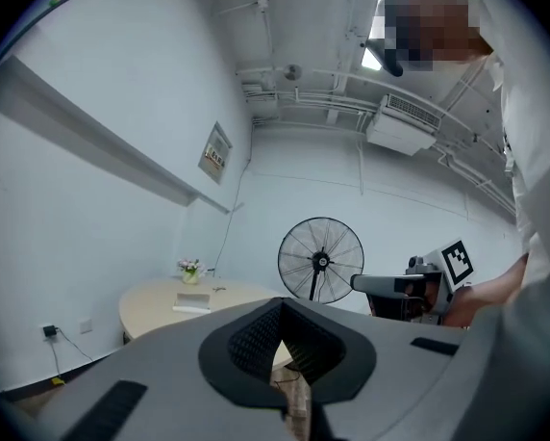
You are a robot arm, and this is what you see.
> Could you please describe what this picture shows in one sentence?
A wide-angle view from a grey gripper looks across a white-walled room with exposed ceiling pipes, where a light-coloured table with flowers stands near a large black fan and a person is partly visible on the right.
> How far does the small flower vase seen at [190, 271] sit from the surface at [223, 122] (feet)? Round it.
They're about 5 ft apart.
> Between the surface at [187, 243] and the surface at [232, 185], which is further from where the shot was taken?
The surface at [232, 185] is further away.
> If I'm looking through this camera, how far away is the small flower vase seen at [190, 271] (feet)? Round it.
I'd estimate 3 ft.
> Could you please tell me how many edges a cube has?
Twelve edges
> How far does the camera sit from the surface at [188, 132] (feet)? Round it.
Roughly 3 ft from the viewpoint.
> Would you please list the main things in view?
Table, flowers, fan, ceiling unit, pipes, wall socket, black-and-white marker, person, gripper
